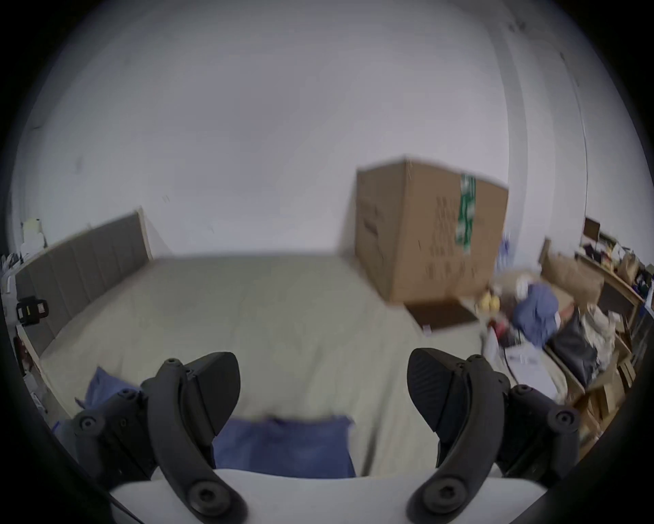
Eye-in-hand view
How far would I have to move to get from pixel (285, 132) to pixel (460, 226) in a straight line, in inches? Return JSON. -> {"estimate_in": 38.7}
Compared with pixel (376, 260), is pixel (230, 330) farther from the camera? Return JSON. -> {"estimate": false}
Say how much deeper pixel (328, 186) sits than pixel (446, 230). (in inches) Return JSON. -> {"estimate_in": 18.6}
How far off is pixel (446, 230) from pixel (376, 260), in inches? Return JSON. -> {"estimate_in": 11.7}
